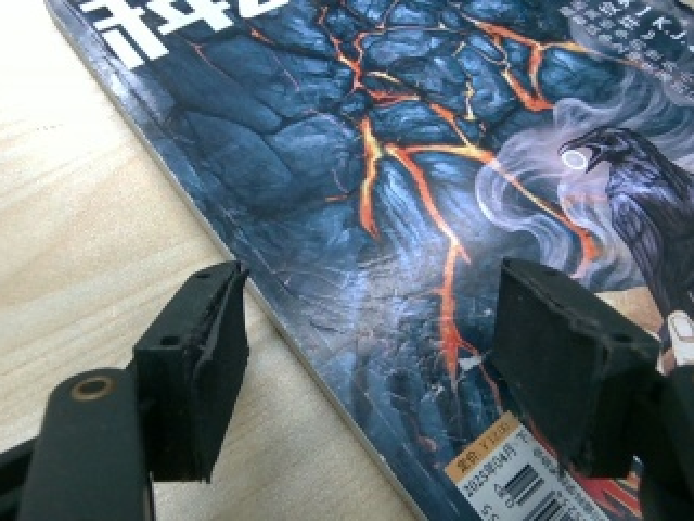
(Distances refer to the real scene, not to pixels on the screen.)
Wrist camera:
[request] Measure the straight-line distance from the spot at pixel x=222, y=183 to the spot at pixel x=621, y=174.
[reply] 4.4 inches
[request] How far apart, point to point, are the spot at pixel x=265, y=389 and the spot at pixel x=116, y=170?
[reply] 3.1 inches
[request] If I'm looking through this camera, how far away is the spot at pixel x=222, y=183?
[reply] 5.1 inches
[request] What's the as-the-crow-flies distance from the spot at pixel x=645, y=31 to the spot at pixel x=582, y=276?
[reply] 4.6 inches
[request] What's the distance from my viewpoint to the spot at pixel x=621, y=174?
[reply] 5.3 inches
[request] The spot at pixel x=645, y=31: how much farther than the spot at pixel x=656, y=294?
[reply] 2.0 inches
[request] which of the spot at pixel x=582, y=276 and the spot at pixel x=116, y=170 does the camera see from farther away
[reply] The spot at pixel x=116, y=170
